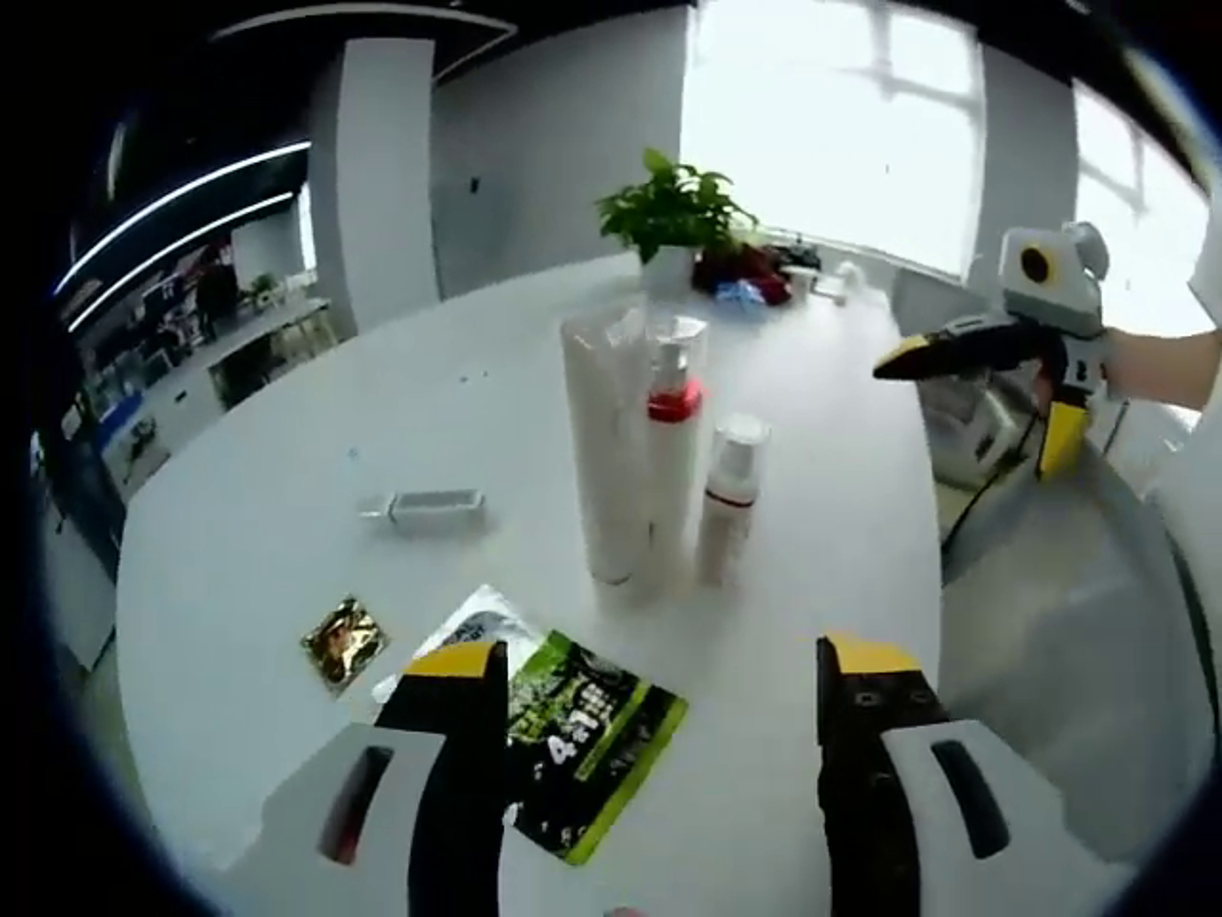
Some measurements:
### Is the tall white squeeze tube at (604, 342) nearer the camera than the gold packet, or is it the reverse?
It's the tall white squeeze tube.

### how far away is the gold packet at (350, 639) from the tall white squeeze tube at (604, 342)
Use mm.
I get 263 millimeters.

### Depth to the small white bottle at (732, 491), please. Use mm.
Its depth is about 215 millimeters.

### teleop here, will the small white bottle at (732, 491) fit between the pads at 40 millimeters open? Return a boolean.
True

